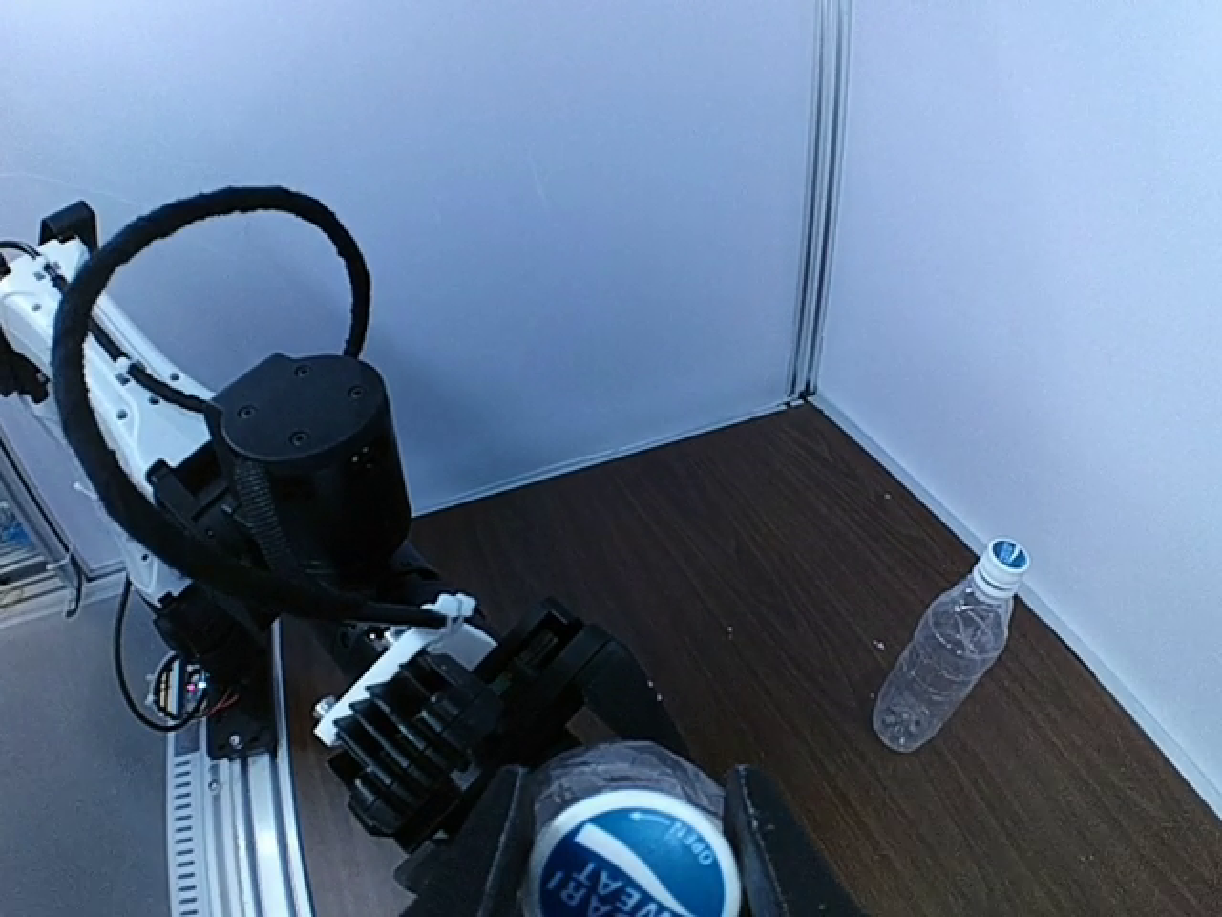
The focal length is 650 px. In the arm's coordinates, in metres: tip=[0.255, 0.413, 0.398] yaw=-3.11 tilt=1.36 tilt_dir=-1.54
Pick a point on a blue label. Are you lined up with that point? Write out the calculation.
Blue label: pixel (631, 860)
Going straight down, the gripper lands at: (630, 801)
Gap right in the picture ≈ 0.001 m
Gap up in the picture ≈ -0.015 m
Picture right, in the arm's axes = (cos(yaw), sin(yaw)) = (cos(-3.11), sin(-3.11)) = (-1.000, -0.032)
Picture up, in the arm's axes = (-sin(yaw), cos(yaw)) = (0.032, -1.000)
Move = gap right × picture right + gap up × picture up = 0.001 × (-1.000, -0.032) + (-0.015) × (0.032, -1.000) = (-0.001, 0.015) m
Goal = tip + move = (0.255, 0.413) + (-0.001, 0.015) = (0.254, 0.428) m
Length of the move = √((-0.001)² + 0.015²) = 0.015 m
Lined up (within 0.02 m)? 0.015 < 0.02, so yes
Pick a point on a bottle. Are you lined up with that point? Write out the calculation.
Bottle: pixel (961, 635)
Going straight down, the gripper lands at: (630, 801)
Gap right in the picture ≈ 0.212 m
Gap up in the picture ≈ 0.185 m
Picture right, in the arm's axes = (cos(yaw), sin(yaw)) = (cos(-3.11), sin(-3.11)) = (-1.000, -0.032)
Picture up, in the arm's axes = (-sin(yaw), cos(yaw)) = (0.032, -1.000)
Move = gap right × picture right + gap up × picture up = 0.212 × (-1.000, -0.032) + 0.185 × (0.032, -1.000) = (-0.206, -0.192) m
Goal = tip + move = (0.255, 0.413) + (-0.206, -0.192) = (0.049, 0.221) m
Length of the move = √((-0.206)² + (-0.192)²) = 0.282 m
Lined up (within 0.02 m)? 0.282 ≥ 0.02, so no
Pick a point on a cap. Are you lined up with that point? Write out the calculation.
Cap: pixel (999, 572)
Going straight down, the gripper lands at: (630, 801)
Gap right in the picture ≈ 0.222 m
Gap up in the picture ≈ 0.191 m
Picture right, in the arm's axes = (cos(yaw), sin(yaw)) = (cos(-3.11), sin(-3.11)) = (-1.000, -0.032)
Picture up, in the arm's axes = (-sin(yaw), cos(yaw)) = (0.032, -1.000)
Move = gap right × picture right + gap up × picture up = 0.222 × (-1.000, -0.032) + 0.191 × (0.032, -1.000) = (-0.216, -0.198) m
Goal = tip + move = (0.255, 0.413) + (-0.216, -0.198) = (0.039, 0.215) m
Length of the move = √((-0.216)² + (-0.198)²) = 0.293 m
Lined up (within 0.02 m)? 0.293 ≥ 0.02, so no
